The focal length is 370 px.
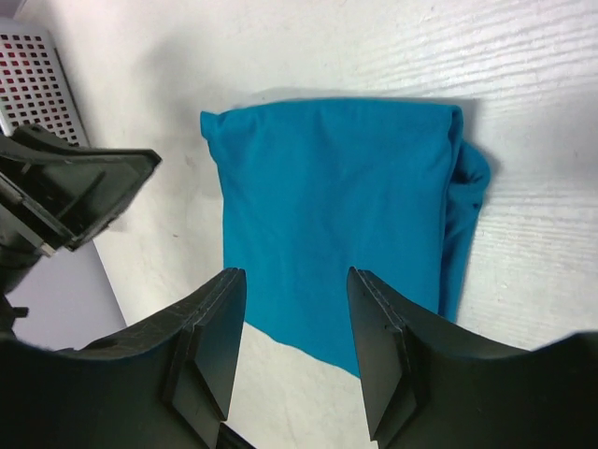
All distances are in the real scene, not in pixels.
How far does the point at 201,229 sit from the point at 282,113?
21.4 cm

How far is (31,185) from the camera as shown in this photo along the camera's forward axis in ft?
0.840

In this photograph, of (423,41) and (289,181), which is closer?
(423,41)

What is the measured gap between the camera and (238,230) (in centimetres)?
32.0

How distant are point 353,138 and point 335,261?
88 millimetres

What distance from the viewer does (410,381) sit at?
0.221 ft

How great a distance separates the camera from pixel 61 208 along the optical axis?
0.863ft

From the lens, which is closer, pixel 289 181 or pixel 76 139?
pixel 289 181

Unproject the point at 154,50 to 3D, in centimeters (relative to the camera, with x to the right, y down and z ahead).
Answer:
(-13.9, -16.6, 34.3)

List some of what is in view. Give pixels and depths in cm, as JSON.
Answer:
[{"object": "teal-blue t-shirt", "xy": [337, 206], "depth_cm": 24.9}]

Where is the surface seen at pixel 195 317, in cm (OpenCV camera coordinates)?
(-2.5, 2.2, 8.8)

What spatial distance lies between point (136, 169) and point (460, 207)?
21.2 centimetres

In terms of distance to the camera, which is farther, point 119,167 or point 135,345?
point 119,167

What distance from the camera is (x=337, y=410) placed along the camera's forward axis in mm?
368

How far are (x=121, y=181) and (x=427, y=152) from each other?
0.677 feet

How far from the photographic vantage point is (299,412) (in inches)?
16.73

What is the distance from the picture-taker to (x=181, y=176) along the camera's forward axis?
400 millimetres

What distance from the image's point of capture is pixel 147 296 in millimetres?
634
